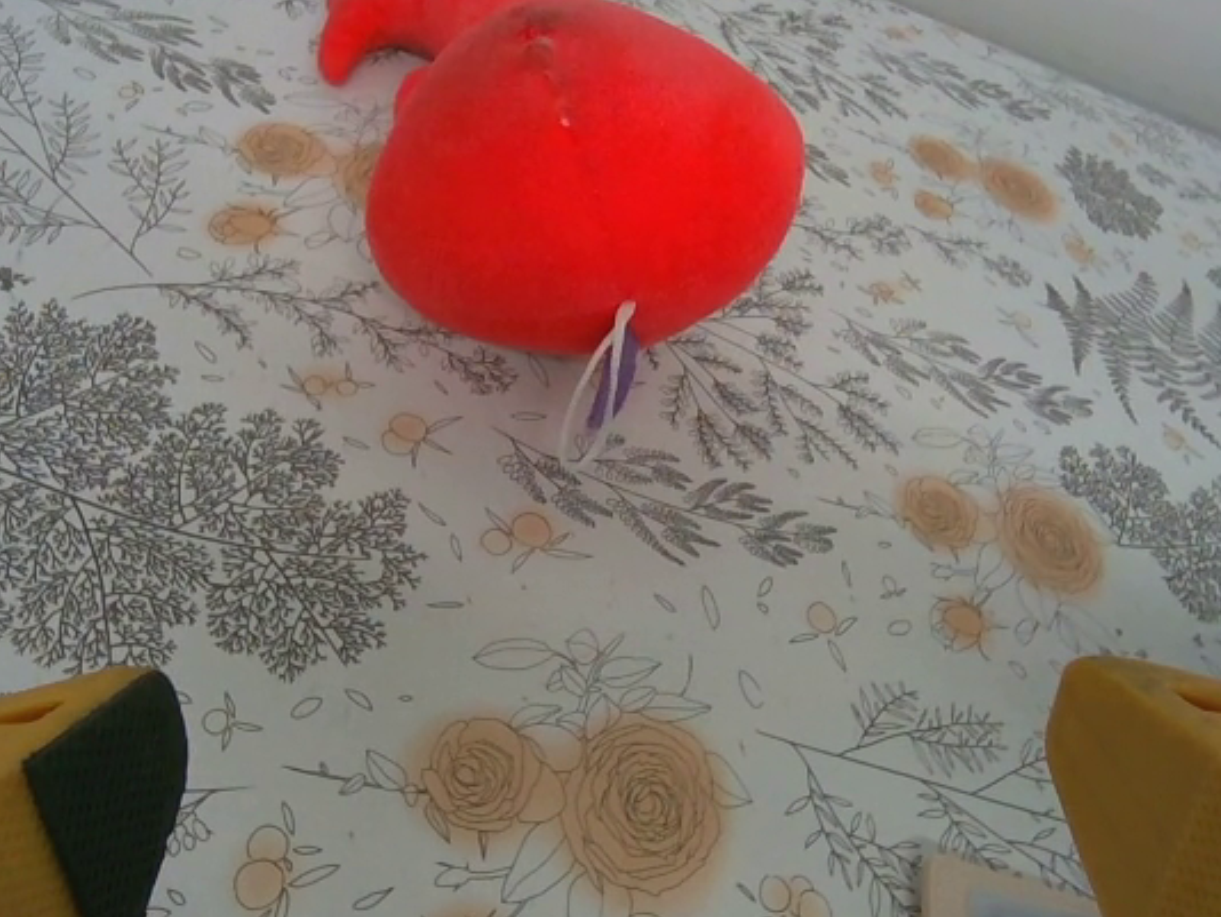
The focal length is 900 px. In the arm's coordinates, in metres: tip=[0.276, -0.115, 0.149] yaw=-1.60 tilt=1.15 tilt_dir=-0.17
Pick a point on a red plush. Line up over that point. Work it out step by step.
Red plush: pixel (586, 161)
Spot straight below the gripper: (432, 914)
Error right in the image ≈ 0.008 m
Error up in the image ≈ 0.148 m
Image right, in the arm's axes = (cos(yaw), sin(yaw)) = (cos(-1.60), sin(-1.60)) = (-0.029, -1.000)
Image up, in the arm's axes = (-sin(yaw), cos(yaw)) = (1.000, -0.029)
Move = error right × image right + error up × image up = 0.008 × (-0.029, -1.000) + 0.148 × (1.000, -0.029) = (0.148, -0.012) m
Target = tip + move = (0.276, -0.115) + (0.148, -0.012) = (0.424, -0.127) m
Length of the move = √(0.148² + (-0.012)²) = 0.148 m
Lined up before the move (within 0.02 m)? 0.148 ≥ 0.02, so no
